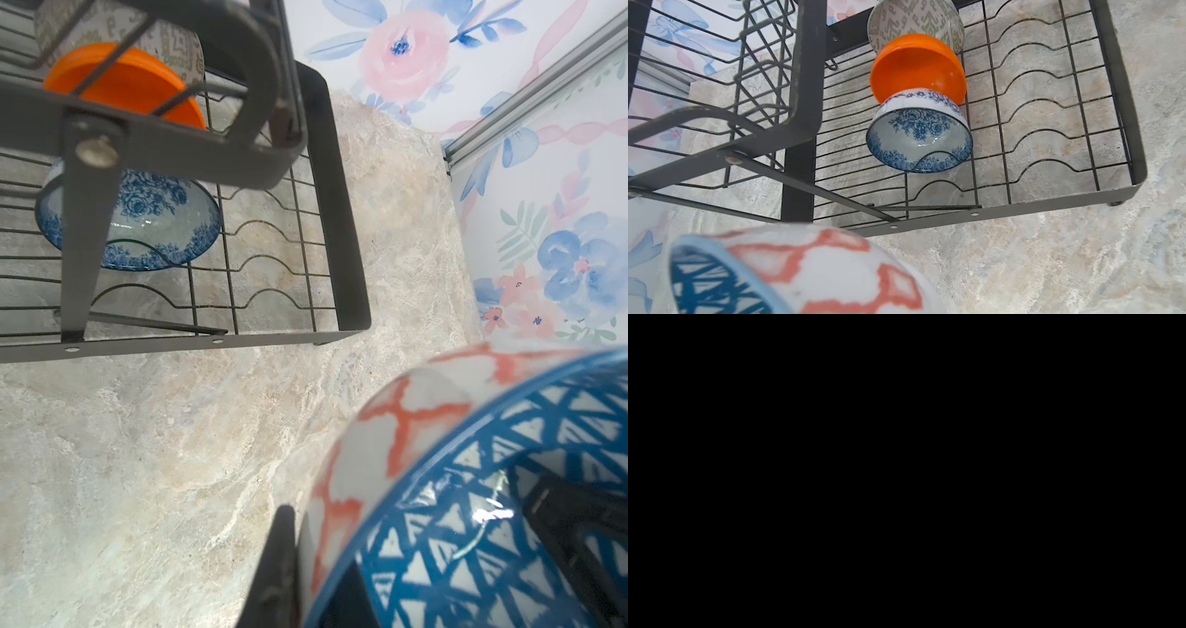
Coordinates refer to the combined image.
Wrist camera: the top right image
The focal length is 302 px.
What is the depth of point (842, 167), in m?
0.457
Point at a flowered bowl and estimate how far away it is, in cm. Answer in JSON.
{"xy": [918, 133], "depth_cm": 38.3}
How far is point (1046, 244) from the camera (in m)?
0.335
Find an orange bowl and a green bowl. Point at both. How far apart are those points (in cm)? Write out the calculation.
Orange bowl: at (918, 65), depth ≈ 33.2 cm
Green bowl: at (914, 12), depth ≈ 33.0 cm
Offset in the image plane ≈ 5.3 cm
Depth offset = 33.2 - 33.0 = 0.2 cm
Distance = √(offset in the image plane² + depth offset²) = √(5.3² + 0.2²) = 5.3 cm
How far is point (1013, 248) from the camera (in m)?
0.346
